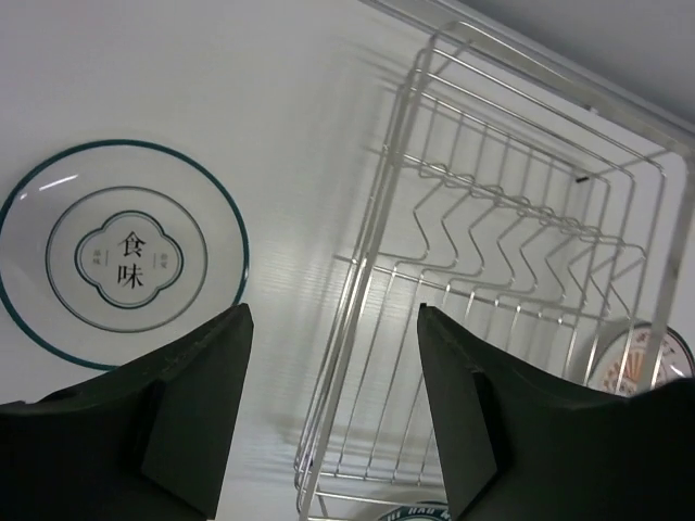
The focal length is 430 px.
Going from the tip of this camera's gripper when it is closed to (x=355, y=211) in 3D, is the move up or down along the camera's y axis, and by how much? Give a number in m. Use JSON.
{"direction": "up", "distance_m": 0.066}

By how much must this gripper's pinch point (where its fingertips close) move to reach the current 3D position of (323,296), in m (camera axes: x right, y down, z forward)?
(-0.020, 0.015, 0.245)

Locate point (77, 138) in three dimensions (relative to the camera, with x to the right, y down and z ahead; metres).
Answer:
(-0.211, -0.095, 0.325)

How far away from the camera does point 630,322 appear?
522 millimetres

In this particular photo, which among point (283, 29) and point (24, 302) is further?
point (283, 29)

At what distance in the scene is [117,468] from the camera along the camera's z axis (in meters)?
0.07

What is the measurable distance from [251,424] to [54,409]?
343 mm

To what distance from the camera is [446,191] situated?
43.3cm

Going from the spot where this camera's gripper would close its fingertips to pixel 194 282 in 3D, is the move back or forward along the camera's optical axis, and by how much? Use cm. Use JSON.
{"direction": "forward", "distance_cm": 20.7}

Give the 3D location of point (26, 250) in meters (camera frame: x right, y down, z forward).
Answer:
(-0.244, -0.008, 0.316)

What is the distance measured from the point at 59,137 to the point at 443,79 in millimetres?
339

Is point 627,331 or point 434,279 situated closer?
point 434,279

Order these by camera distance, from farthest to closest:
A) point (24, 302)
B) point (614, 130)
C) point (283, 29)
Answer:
point (614, 130)
point (283, 29)
point (24, 302)

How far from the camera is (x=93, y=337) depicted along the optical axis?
333 mm

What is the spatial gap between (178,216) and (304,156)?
0.12m

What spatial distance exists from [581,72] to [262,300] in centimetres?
44.3

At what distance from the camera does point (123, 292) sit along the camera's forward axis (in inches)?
13.35

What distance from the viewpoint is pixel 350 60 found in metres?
0.40

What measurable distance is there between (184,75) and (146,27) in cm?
4.4

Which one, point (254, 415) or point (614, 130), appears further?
point (614, 130)

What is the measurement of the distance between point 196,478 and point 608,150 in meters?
0.56

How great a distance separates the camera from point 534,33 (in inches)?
18.87

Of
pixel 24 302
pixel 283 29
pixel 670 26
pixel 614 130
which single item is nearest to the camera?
pixel 24 302

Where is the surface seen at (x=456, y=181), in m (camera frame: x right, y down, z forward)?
(0.108, -0.081, 0.436)

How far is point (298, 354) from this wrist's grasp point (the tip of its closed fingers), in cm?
25.2

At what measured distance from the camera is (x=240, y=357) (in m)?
0.14

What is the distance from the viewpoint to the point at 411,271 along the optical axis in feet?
1.39
